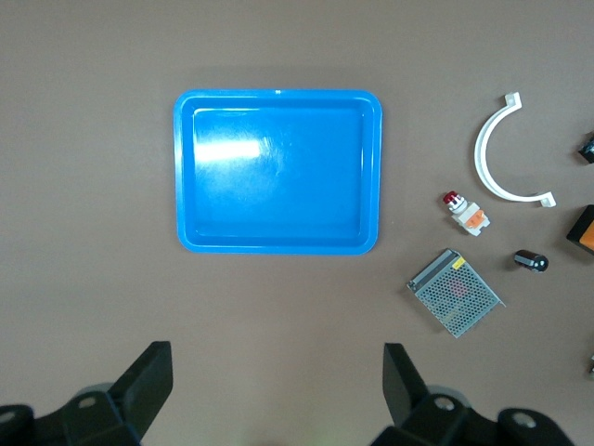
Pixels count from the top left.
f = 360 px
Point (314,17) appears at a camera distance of 57.5cm.
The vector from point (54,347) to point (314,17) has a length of 73.8cm.
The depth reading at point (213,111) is 59.7cm.
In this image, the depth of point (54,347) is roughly 65.7cm.
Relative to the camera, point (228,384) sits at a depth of 66.3cm.
